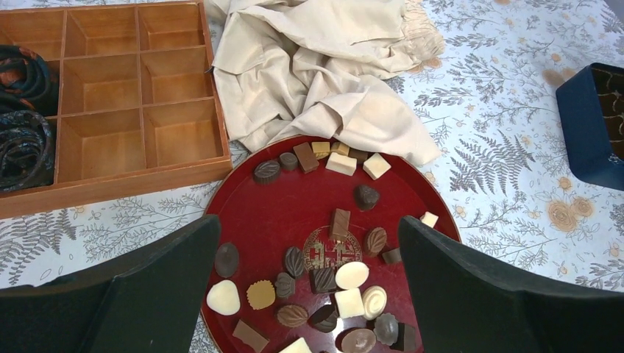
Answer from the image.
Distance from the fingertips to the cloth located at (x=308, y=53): 34.0 centimeters.
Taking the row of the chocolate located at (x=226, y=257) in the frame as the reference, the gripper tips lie above it.
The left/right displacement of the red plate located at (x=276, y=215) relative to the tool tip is 4.2 centimeters to the left.
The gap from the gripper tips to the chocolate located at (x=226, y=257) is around 21.4 centimeters.
